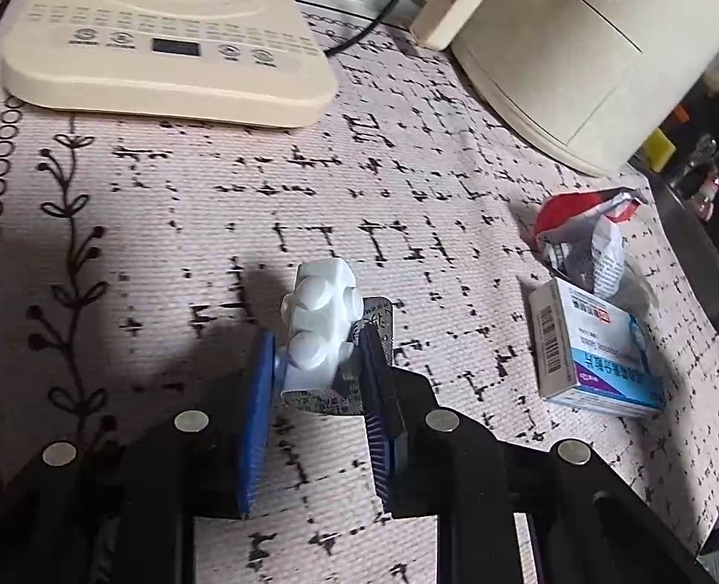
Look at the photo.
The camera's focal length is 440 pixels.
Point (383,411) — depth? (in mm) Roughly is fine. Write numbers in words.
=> Eighty-four millimetres.
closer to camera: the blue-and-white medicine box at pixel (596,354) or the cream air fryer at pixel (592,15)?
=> The blue-and-white medicine box.
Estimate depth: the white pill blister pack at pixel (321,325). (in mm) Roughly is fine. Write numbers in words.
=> One hundred seventeen millimetres.
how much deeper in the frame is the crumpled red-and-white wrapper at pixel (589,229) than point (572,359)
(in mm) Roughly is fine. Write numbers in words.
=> Forty-one millimetres.
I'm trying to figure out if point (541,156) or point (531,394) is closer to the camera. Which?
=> Point (531,394).
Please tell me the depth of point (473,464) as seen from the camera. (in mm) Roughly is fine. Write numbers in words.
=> Sixty-nine millimetres.
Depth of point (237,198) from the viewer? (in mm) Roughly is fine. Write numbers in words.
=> One hundred seventy-eight millimetres.
